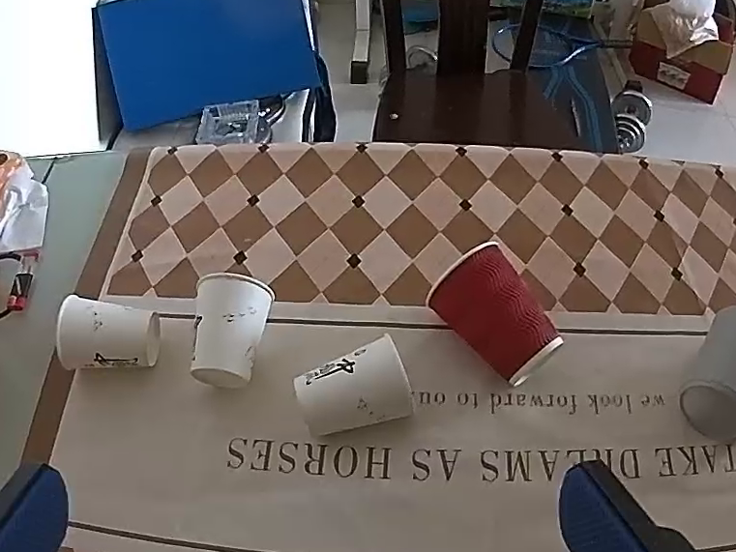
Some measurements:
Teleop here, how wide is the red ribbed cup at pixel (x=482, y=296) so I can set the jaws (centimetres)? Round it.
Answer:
7 cm
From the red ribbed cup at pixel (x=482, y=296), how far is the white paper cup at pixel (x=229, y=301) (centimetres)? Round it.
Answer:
22 cm
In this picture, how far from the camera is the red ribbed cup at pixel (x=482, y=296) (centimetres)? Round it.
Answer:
50 cm
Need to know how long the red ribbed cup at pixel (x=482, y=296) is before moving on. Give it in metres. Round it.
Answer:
0.12 m
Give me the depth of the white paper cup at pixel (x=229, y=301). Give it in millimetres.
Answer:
533 mm
